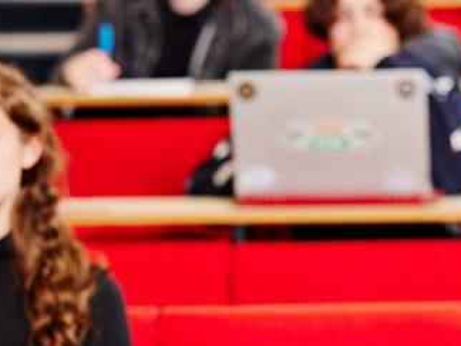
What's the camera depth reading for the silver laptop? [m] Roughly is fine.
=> 4.4 metres
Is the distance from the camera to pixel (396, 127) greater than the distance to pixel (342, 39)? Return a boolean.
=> false
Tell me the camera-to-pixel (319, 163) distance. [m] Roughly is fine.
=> 4.4 metres
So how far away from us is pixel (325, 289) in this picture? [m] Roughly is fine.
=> 4.3 metres
